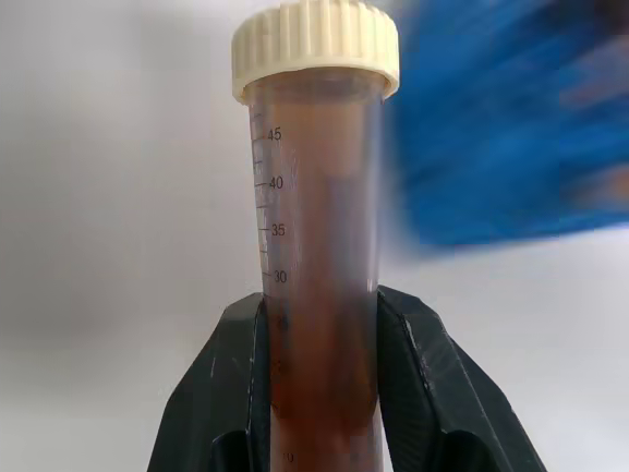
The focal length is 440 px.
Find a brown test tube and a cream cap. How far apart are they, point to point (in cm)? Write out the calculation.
Brown test tube: pixel (319, 274), depth ~ 7.9 cm
Cream cap: pixel (315, 49), depth ~ 7.0 cm
Offset in the image plane ~ 3.7 cm
Depth offset = 7.9 - 7.0 = 0.9 cm
Distance = sqrt(offset in the image plane**2 + depth offset**2) = sqrt(3.7**2 + 0.9**2) = 3.8 cm
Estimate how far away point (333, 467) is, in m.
0.085
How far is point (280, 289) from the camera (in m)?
0.082
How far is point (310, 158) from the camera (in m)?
0.076
